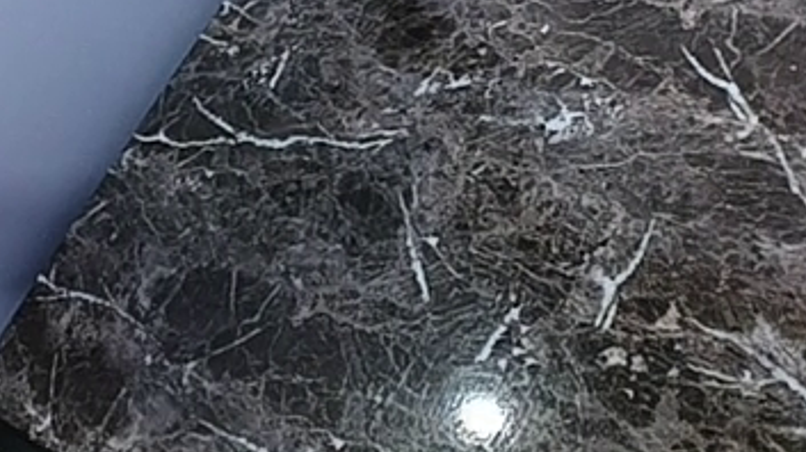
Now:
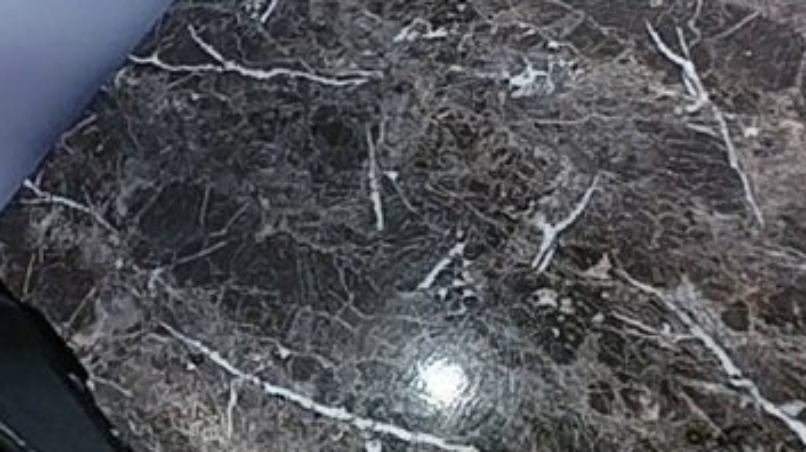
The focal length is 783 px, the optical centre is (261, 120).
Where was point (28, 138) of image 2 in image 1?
[37, 230]
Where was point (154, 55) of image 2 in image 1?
[160, 133]
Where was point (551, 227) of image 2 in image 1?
[610, 280]
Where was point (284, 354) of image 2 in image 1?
[338, 445]
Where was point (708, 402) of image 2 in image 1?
[800, 448]
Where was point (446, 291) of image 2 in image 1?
[506, 361]
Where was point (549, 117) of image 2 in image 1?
[592, 161]
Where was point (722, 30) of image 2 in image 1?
[762, 46]
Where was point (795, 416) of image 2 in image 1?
out of view
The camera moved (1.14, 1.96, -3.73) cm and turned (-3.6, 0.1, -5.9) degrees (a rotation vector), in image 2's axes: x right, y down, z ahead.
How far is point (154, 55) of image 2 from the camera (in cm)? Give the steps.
Same point in image 1: (160, 133)
Lens distortion: small
Without the rotation = (160, 133) rotated by (3.6, -0.1, 5.9) degrees = (160, 73)
Shift in y = 73 - 55 = 18 px
Pixels from centre = 73 - 120 = -47 px
Depth = (focal length · move down - pixels from centre · move ahead) / shift = (783 · 1.96 - (-47) · (-3.73)) / 18 = (1534.68 - 175.31) / 18 = 1359.37 / 18 = 75.5 cm
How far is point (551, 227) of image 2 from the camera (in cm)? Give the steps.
Same point in image 1: (610, 280)
Lens distortion: too large to triangulate
Depth ≈ 44.3 cm
